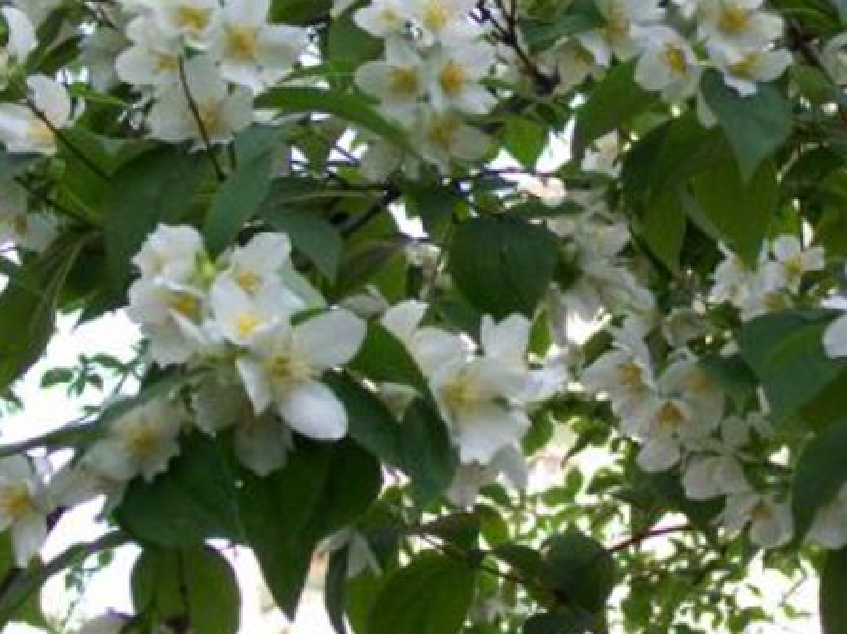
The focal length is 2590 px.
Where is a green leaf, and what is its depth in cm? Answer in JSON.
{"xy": [304, 511], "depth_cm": 69.3}
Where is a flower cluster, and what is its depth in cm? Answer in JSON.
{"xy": [198, 46], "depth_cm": 77.0}
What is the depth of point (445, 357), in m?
0.73
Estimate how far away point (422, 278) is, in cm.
96.0
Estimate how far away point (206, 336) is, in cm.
66.6
